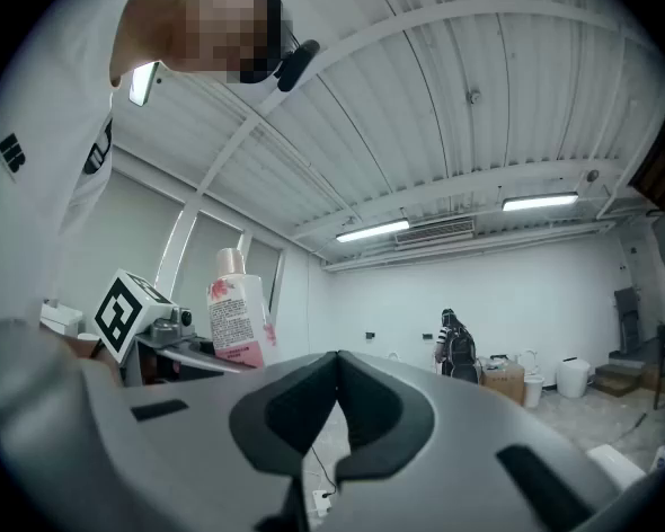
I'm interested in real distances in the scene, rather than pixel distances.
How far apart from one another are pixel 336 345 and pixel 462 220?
373.0 cm

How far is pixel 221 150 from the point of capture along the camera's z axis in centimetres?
162.8

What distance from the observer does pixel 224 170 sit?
1980 mm

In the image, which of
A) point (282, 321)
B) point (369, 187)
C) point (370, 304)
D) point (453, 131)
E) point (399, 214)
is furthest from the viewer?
point (370, 304)

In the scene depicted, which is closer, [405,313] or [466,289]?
[466,289]

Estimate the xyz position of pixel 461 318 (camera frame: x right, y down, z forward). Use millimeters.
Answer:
(2365, 958, 2571)

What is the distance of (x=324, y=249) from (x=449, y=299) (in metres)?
2.943

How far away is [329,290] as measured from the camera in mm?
4421

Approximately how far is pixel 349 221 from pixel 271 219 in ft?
5.050

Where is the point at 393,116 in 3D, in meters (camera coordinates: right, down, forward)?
(0.563, -1.402, 1.232)

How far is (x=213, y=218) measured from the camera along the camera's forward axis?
2501 millimetres

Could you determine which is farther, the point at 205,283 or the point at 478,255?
the point at 478,255

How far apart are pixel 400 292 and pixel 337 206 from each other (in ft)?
7.189

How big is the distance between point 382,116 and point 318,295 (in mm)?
3614

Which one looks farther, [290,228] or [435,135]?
[290,228]

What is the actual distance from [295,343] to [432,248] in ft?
10.721

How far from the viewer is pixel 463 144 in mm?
1296

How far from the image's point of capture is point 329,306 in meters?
4.315

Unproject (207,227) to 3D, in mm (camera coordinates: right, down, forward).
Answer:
(-2059, -648, 2423)

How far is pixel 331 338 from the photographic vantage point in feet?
13.242

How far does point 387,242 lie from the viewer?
135.29 inches

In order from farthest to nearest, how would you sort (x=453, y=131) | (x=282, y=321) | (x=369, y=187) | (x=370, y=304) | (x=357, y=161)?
(x=370, y=304) > (x=282, y=321) > (x=369, y=187) > (x=357, y=161) > (x=453, y=131)

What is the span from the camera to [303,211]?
285.2 cm
